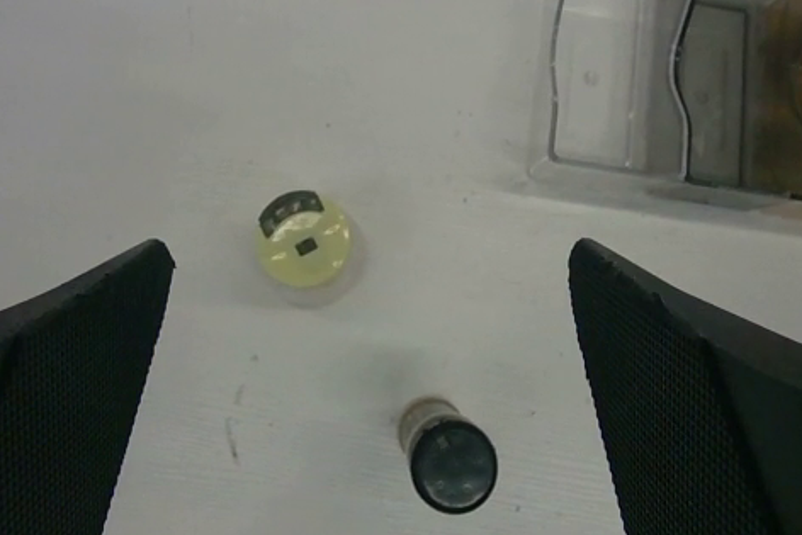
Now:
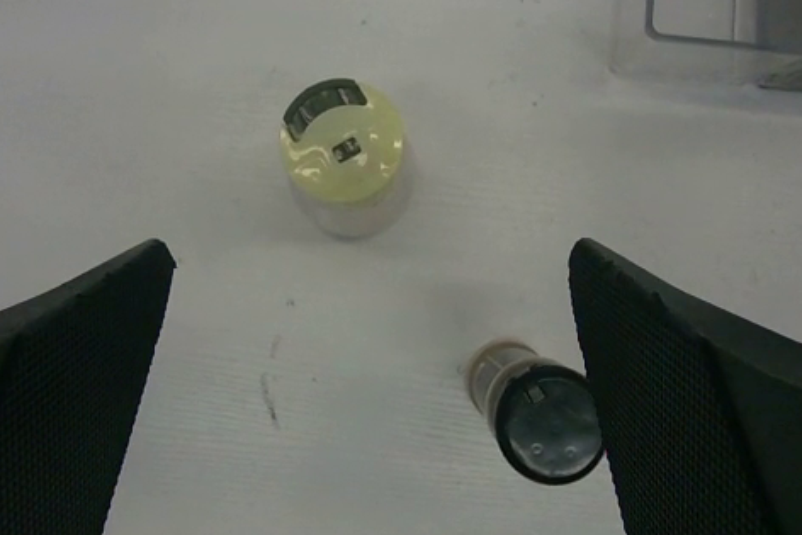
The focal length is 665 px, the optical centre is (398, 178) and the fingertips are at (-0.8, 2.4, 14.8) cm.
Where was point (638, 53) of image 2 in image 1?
[548, 165]
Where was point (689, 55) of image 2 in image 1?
[586, 171]
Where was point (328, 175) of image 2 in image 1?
[290, 265]
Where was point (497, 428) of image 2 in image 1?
[411, 469]
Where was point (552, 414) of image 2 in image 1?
[453, 458]
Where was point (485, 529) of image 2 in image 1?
out of view
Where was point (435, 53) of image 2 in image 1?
[386, 152]
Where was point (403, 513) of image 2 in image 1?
out of view
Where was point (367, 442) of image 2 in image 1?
[312, 478]
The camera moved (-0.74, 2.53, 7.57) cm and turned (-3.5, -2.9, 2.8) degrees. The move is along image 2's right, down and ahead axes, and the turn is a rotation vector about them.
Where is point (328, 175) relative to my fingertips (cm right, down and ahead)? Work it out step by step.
Match in image 1: (290, 265)
Lens distortion: small
Corrected for the turn = (290, 265) rotated by (3.5, 2.9, -2.8) degrees = (328, 228)
Shift in y = 228 - 175 = 53 px
Pixels from centre = 228 - 178 = 50 px
Depth = (focal length * move down - pixels from centre * move ahead) / shift = (665 * 2.53 - 50 * 7.57) / 53 = (1682.45 - 378.5) / 53 = 1303.95 / 53 = 24.6 cm
Right of the camera = (x - centre x) * depth / focal length = (328 - 398) * 24.6 / 665 = -2.6 cm
Down from the camera = (y - centre y) * depth / focal length = (175 - 178) * 24.6 / 665 = -0.1 cm
Offset = (right, down, depth) - fingertips = (-2.6, -0.1, 24.6) - (-0.8, 2.4, 14.8) = (-1.8, -2.5, 9.8) cm
Between the fingers? no
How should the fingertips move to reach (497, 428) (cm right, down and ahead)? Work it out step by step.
Match in image 1: (411, 469)
Lens distortion: small
Corrected for the turn = (411, 469) rotated by (3.5, 2.9, -2.8) degrees = (457, 421)
Shift in x = 457 - 497 = -40 px
Pixels from centre = 457 - 398 = 59 px
Depth = (focal length * move right - pixels from centre * move ahead) / shift = (665 * (-0.74) - 59 * 7.57) / (-40) = (-492.1 - 446.63) / (-40) = -938.73 / (-40) = 23.5 cm
Right of the camera = (x - centre x) * depth / focal length = (497 - 398) * 23.5 / 665 = 3.5 cm
Down from the camera = (y - centre y) * depth / focal length = (428 - 178) * 23.5 / 665 = 8.8 cm
Offset = (right, down, depth) - fingertips = (3.5, 8.8, 23.5) - (-0.8, 2.4, 14.8) = (4.3, 6.4, 8.7) cm
Between the fingers? no
